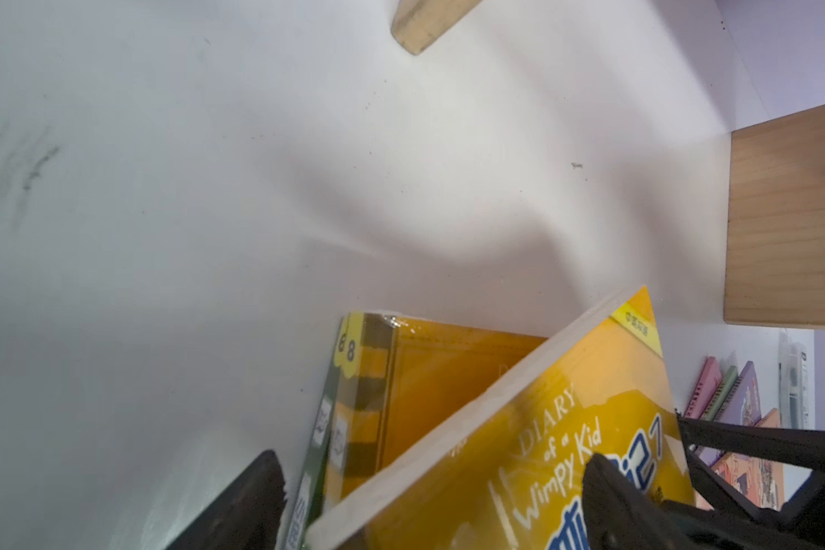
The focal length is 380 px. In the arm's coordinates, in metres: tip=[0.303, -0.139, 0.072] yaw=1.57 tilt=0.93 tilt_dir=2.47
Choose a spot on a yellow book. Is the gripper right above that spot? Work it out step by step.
Yellow book: pixel (417, 366)
Spot straight below the gripper: (386, 449)
Error right in the image: about 0.010 m
Error up in the image: about 0.022 m
Image right, in the arm's axes = (cos(yaw), sin(yaw)) = (cos(1.57), sin(1.57)) = (0.001, 1.000)
Image up, in the arm's axes = (-sin(yaw), cos(yaw)) = (-1.000, 0.001)
Move = error right * image right + error up * image up = 0.010 * (0.001, 1.000) + 0.022 * (-1.000, 0.001) = (-0.022, 0.010) m
Target = tip + move = (0.303, -0.139) + (-0.022, 0.010) = (0.281, -0.129) m
Length of the move = sqrt((-0.022)^2 + 0.010^2) = 0.024 m
Lined up (within 0.02 m)? 0.024 >= 0.02, so no
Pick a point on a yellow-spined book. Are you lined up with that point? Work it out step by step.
Yellow-spined book: pixel (495, 522)
Spot straight below the gripper: (386, 449)
Error right in the image: about 0.014 m
Error up in the image: about -0.013 m
Image right, in the arm's axes = (cos(yaw), sin(yaw)) = (cos(1.57), sin(1.57)) = (0.001, 1.000)
Image up, in the arm's axes = (-sin(yaw), cos(yaw)) = (-1.000, 0.001)
Move = error right * image right + error up * image up = 0.014 * (0.001, 1.000) + (-0.013) * (-1.000, 0.001) = (0.013, 0.014) m
Target = tip + move = (0.303, -0.139) + (0.013, 0.014) = (0.316, -0.125) m
Length of the move = sqrt(0.013^2 + 0.014^2) = 0.019 m
Lined up (within 0.02 m)? 0.019 < 0.02, so yes
